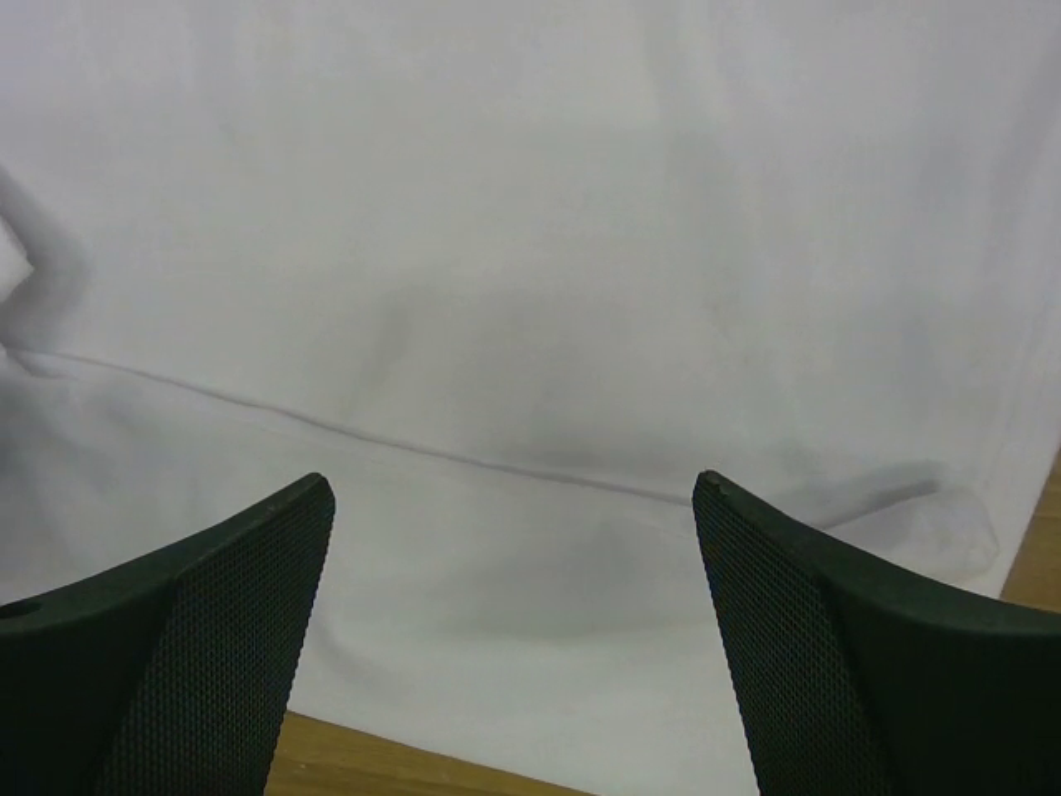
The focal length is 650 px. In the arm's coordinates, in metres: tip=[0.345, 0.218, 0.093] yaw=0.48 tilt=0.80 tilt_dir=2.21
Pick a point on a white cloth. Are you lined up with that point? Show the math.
White cloth: pixel (561, 257)
Where the gripper would land, going straight down: (553, 441)
Gap right in the image ≈ 0.004 m
Gap up in the image ≈ 0.062 m
Image right, in the arm's axes = (cos(yaw), sin(yaw)) = (cos(0.48), sin(0.48)) = (0.887, 0.462)
Image up, in the arm's axes = (-sin(yaw), cos(yaw)) = (-0.462, 0.887)
Move = gap right × image right + gap up × image up = 0.004 × (0.887, 0.462) + 0.062 × (-0.462, 0.887) = (-0.025, 0.057) m
Goal = tip + move = (0.345, 0.218) + (-0.025, 0.057) = (0.320, 0.275) m
Length of the move = √((-0.025)² + 0.057²) = 0.062 m
Lined up (within 0.02 m)? 0.062 ≥ 0.02, so no
